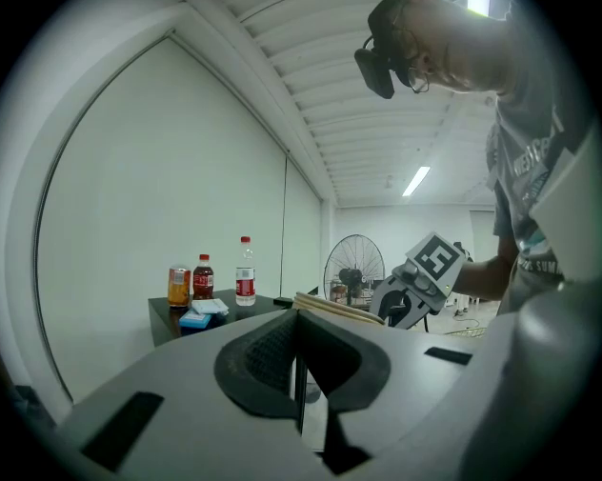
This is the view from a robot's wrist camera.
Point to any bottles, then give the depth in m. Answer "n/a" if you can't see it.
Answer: <245, 279>, 0.43 m
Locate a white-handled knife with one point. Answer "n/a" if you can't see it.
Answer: n/a
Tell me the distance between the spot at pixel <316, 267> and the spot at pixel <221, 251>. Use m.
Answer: roughly 2.03 m
